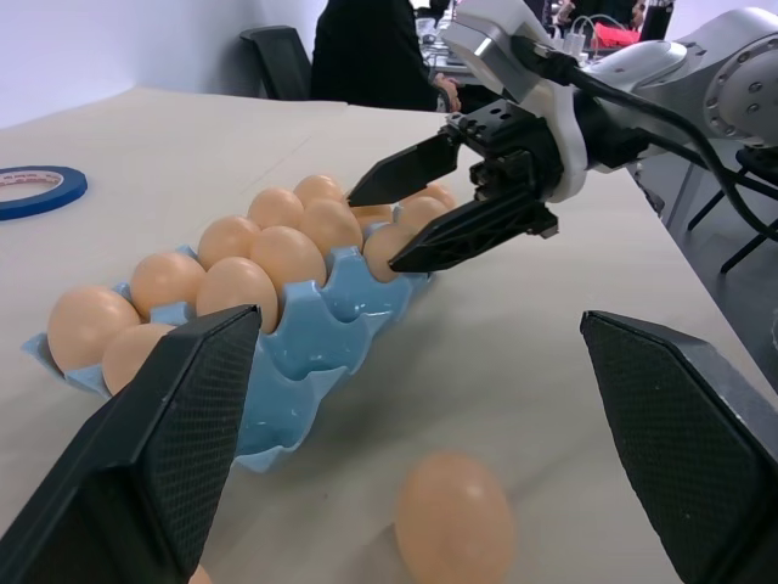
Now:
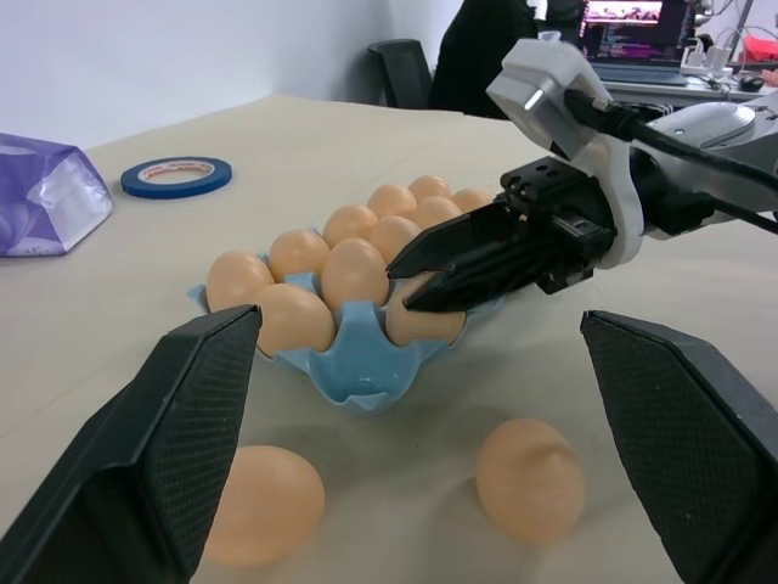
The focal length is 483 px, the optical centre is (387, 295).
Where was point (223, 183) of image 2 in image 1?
[75, 196]
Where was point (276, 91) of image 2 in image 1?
[137, 86]
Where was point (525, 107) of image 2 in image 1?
moved
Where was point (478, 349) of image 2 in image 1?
[383, 363]
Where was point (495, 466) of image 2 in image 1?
[413, 514]
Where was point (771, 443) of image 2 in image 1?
on the gripper
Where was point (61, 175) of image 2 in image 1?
out of view
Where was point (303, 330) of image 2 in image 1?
hidden
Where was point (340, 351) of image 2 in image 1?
hidden
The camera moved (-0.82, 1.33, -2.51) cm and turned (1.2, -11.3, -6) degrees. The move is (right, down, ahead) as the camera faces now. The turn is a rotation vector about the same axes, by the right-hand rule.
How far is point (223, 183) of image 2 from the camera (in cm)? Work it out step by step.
In image 1: (75, 196)
Lens distortion: small
Without the rotation = (75, 196) rotated by (-1.2, 11.3, 6) degrees = (207, 191)
Shift in x = 207 - 223 = -16 px
Pixels from centre = 207 - 387 = -180 px
Depth = (focal length · move right - pixels from centre · move ahead) / shift = (483 · (-0.82) - (-180) · (-2.51)) / (-16) = (-396.06 - 451.8) / (-16) = -847.86 / (-16) = 53.0 cm
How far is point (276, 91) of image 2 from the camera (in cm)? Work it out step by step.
In image 1: (137, 86)
Lens distortion: small
Without the rotation = (137, 86) rotated by (-1.2, 11.3, 6) degrees = (269, 94)
Shift in x = 269 - 276 = -7 px, too small to triangulate
Estimated depth ≈ 92.3 cm
